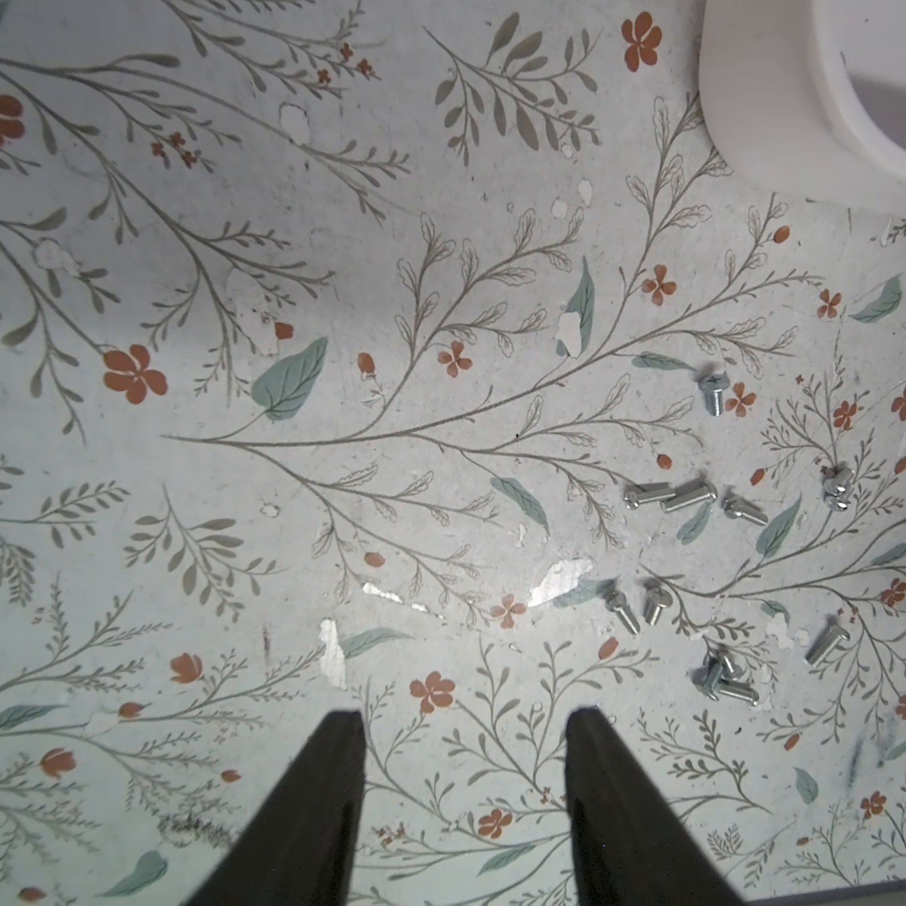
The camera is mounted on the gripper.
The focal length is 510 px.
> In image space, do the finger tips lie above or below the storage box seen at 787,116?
The finger tips appear below the storage box seen at 787,116 in the 2D image.
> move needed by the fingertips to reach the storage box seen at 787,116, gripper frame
I can touch the storage box seen at 787,116 with my fingertips by moving 0.091 meters right, 0.103 meters up and 0.112 meters forward.
